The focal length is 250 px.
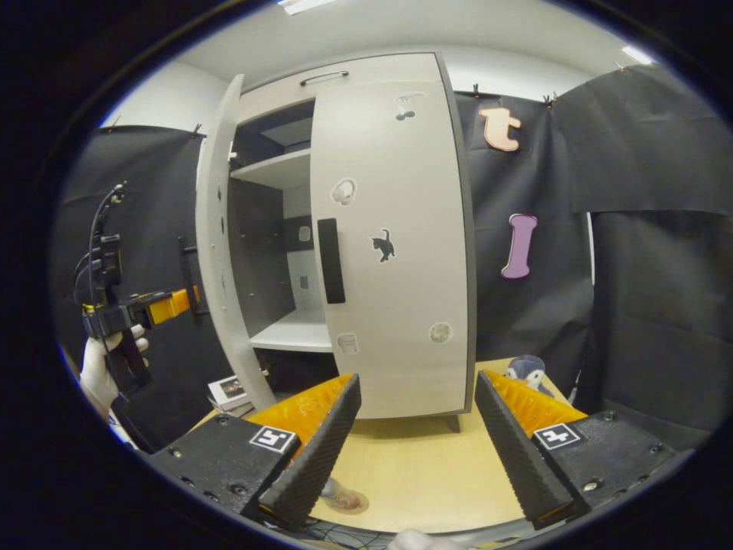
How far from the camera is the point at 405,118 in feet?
1.148

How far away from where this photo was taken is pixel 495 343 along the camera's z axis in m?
0.920

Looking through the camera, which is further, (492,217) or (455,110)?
(492,217)

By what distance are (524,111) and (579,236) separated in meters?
0.711

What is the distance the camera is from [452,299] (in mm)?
394

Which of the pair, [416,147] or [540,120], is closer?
[416,147]

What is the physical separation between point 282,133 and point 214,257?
453 millimetres

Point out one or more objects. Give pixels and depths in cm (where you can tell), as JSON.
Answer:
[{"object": "small penguin toy", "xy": [529, 370], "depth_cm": 44.0}, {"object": "light wooden table", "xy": [418, 466], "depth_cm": 37.7}, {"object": "small round coaster", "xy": [346, 502]}]

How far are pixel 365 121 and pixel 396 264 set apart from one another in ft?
1.003

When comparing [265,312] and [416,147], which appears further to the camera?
[265,312]

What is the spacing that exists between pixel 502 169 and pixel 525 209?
0.212 metres

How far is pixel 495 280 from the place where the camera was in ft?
2.867

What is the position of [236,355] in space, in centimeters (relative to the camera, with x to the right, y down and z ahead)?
(-28.1, 18.3, 43.5)

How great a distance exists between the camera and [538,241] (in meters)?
0.800

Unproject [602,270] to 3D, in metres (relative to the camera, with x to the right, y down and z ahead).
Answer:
(0.882, -0.027, 0.603)

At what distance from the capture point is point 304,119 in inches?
20.16

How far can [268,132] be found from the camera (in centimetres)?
54.1

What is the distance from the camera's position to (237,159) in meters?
0.466
